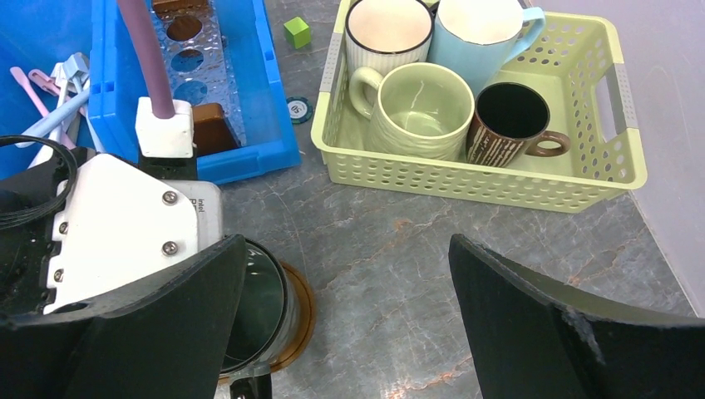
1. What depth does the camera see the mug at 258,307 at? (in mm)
Estimated at 314 mm.
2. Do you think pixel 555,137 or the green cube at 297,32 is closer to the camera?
Pixel 555,137 is in front.
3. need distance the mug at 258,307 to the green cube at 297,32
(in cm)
My estimate is 33.9 cm.
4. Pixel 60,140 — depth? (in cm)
It's about 37.1 cm away.
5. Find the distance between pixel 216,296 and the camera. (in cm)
It's about 11.6 cm away.
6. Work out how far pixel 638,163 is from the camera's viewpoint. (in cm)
Approximately 31.1 cm.
